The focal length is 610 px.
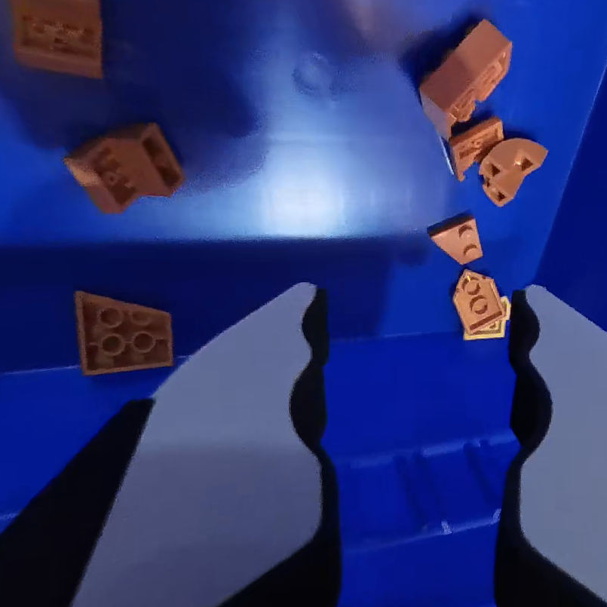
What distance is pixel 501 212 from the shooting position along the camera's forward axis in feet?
0.637

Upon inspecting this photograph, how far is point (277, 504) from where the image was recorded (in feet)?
0.253

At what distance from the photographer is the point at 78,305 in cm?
18.2

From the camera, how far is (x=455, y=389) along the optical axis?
20.3cm

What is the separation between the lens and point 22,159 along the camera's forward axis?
0.162 meters

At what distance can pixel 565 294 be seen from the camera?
0.197m

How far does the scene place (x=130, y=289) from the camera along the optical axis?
189mm

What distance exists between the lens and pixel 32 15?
139 mm

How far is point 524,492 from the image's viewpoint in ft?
0.241
